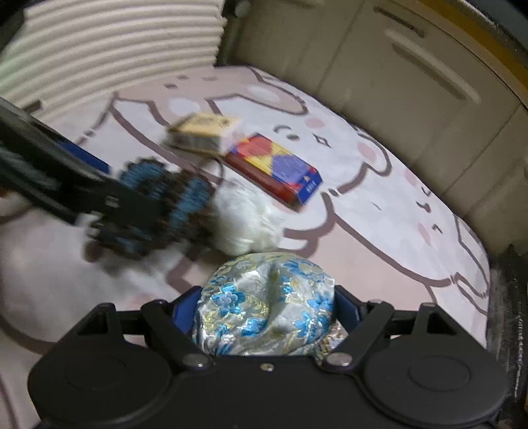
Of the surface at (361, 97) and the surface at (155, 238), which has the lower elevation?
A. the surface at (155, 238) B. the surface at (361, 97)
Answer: A
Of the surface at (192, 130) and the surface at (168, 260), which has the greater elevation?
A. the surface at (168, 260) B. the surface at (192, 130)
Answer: B
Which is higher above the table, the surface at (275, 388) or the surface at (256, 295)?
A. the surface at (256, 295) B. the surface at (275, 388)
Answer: B
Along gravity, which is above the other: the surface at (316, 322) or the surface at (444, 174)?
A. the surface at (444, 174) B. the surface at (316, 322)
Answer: B
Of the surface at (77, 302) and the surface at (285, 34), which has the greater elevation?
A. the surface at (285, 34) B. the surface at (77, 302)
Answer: A
